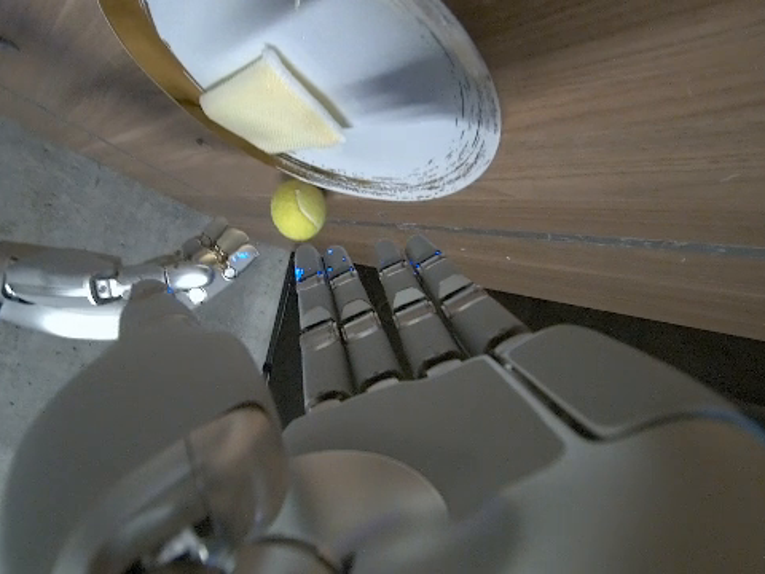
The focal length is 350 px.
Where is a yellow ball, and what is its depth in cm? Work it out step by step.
Location: (298, 198)
Edges: (271, 204), (323, 217)
Size in pixels = √((323 - 271)² + (217 - 204)²) = 54 px
Physical size ≈ 6.8 cm
Depth = focal length × physical size / size in pixels = 350 × 6.8 / 54 = 44.1 cm
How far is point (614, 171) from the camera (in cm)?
23.6
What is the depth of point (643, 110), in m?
0.183
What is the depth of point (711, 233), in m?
0.266
